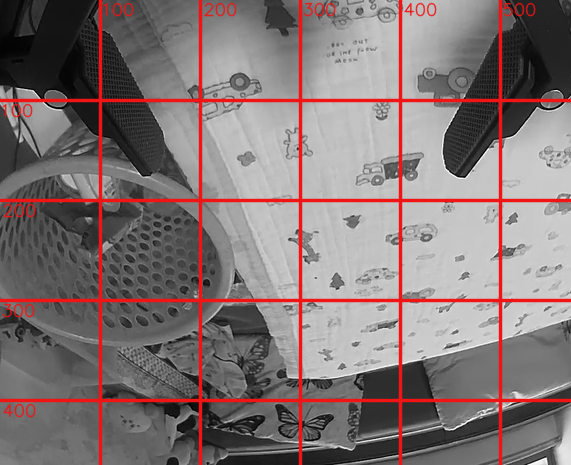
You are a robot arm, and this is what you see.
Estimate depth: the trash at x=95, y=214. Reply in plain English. Its depth is about 14.8 inches.
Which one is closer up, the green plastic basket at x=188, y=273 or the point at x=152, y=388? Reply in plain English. Should be the green plastic basket at x=188, y=273.
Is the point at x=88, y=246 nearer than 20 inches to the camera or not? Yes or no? Yes
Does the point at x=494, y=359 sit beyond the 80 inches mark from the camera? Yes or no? No
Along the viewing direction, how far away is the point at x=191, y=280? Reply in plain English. 15.9 inches, roughly.
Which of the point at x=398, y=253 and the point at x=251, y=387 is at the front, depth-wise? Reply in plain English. The closer one is the point at x=398, y=253.
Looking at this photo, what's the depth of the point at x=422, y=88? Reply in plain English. Maybe 8.5 inches.
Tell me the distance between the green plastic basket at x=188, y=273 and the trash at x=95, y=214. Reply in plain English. The distance is about 5.5 inches.
